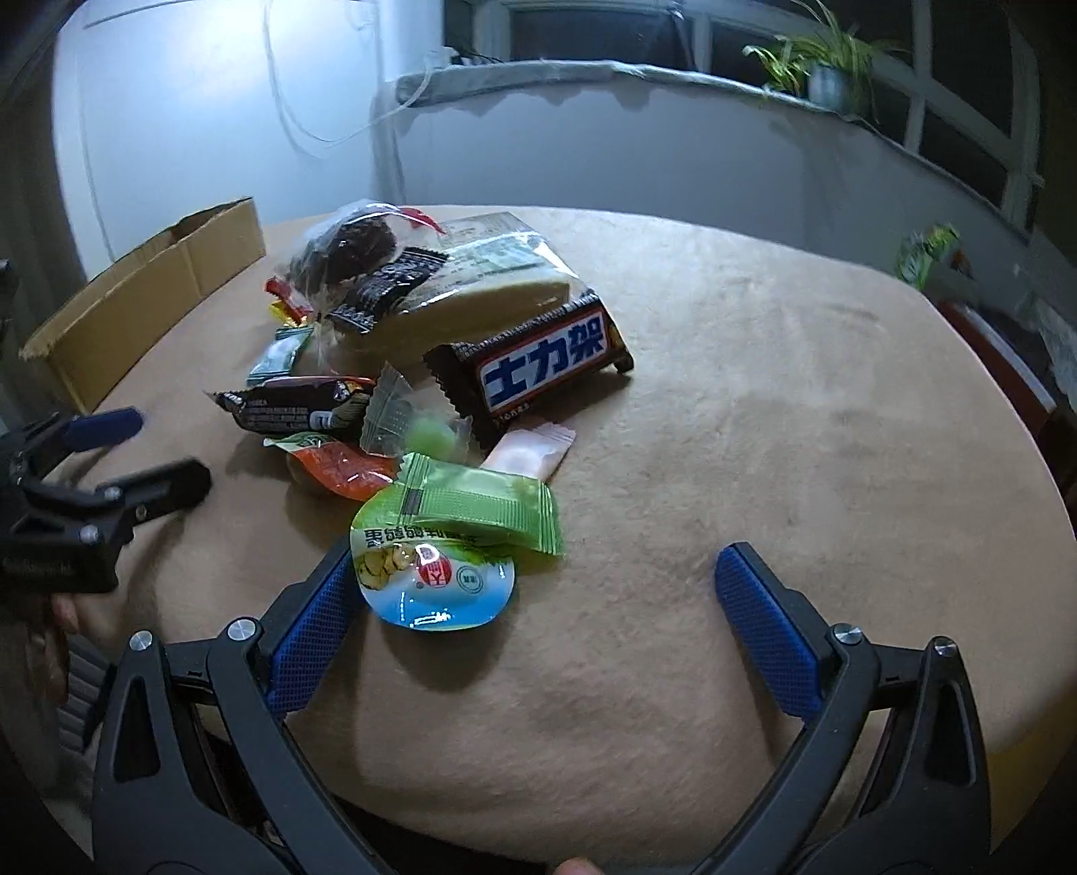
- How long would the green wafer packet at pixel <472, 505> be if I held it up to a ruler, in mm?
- Approximately 45 mm.
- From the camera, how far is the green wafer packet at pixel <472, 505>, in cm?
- I'd estimate 10.3 cm.
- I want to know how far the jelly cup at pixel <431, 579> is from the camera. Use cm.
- 8.6 cm, roughly.
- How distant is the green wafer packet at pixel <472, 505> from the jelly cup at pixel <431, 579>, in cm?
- It's about 2.3 cm.
